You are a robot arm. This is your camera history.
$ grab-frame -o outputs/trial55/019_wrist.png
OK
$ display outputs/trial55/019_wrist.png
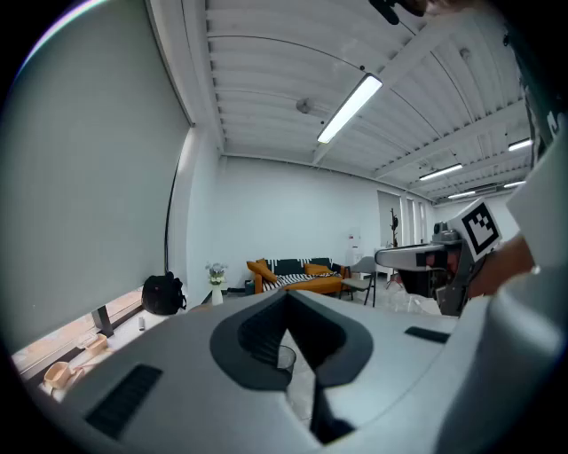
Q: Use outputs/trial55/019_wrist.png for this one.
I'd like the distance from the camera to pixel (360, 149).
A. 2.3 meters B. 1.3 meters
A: A.
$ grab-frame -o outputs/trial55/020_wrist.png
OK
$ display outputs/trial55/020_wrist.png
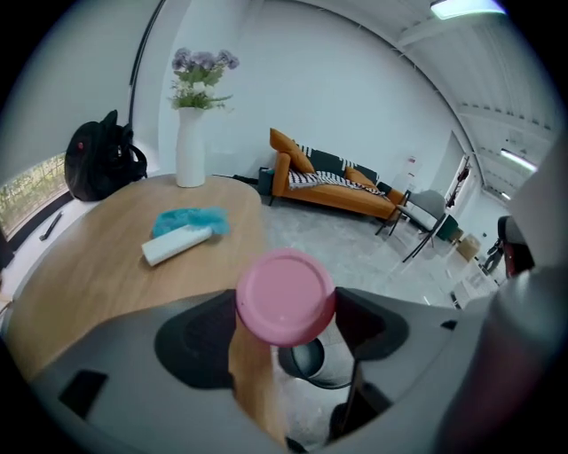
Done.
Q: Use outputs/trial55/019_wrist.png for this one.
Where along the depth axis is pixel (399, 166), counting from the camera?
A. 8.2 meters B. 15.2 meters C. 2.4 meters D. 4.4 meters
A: C.
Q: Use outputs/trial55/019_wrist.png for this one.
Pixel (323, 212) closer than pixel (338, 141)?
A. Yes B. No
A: B.
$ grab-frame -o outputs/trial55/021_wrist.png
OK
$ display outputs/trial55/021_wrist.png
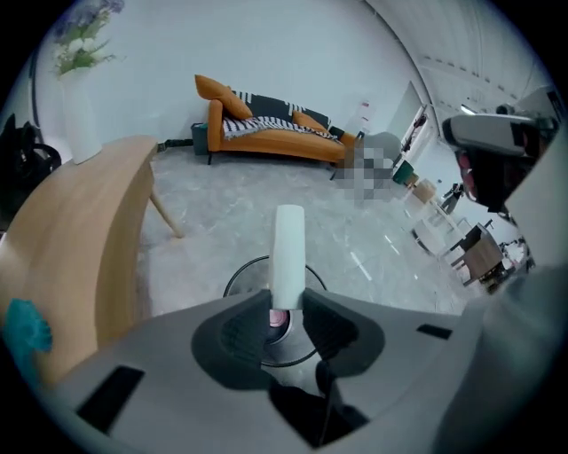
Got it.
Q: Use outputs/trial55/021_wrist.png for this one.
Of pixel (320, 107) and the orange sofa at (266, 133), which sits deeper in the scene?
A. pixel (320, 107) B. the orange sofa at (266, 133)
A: A.
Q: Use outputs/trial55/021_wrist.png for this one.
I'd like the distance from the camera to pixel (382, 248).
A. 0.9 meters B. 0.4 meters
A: A.
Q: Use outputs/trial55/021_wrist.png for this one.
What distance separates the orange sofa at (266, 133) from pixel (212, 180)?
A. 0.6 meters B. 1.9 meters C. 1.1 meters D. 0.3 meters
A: A.
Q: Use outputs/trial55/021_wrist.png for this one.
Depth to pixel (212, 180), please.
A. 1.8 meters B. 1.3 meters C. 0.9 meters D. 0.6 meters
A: C.
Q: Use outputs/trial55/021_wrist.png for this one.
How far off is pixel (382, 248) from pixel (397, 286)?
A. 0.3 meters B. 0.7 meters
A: A.
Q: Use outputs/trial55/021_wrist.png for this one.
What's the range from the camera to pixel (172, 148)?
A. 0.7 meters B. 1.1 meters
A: B.
